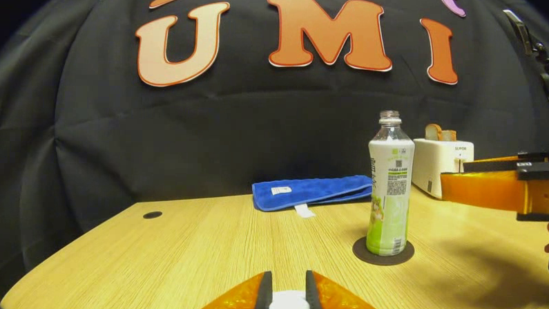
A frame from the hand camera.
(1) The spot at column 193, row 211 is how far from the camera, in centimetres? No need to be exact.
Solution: 55 centimetres
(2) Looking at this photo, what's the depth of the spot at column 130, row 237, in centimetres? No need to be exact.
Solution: 37 centimetres
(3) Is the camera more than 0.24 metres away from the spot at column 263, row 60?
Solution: Yes
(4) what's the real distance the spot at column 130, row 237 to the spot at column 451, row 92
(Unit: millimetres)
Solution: 1007 millimetres
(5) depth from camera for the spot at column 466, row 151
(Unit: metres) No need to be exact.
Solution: 0.37 metres
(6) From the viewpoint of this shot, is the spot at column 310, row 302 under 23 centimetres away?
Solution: Yes
